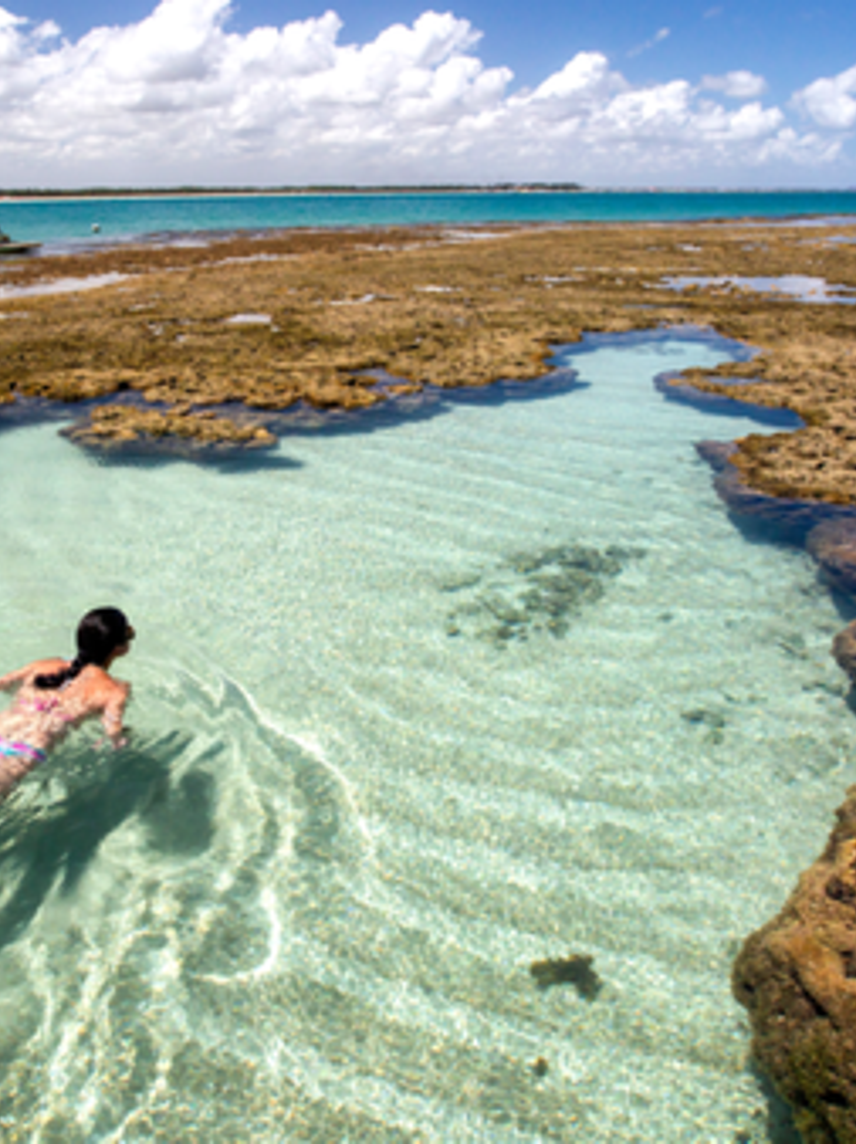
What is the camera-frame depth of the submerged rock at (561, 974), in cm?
368.8
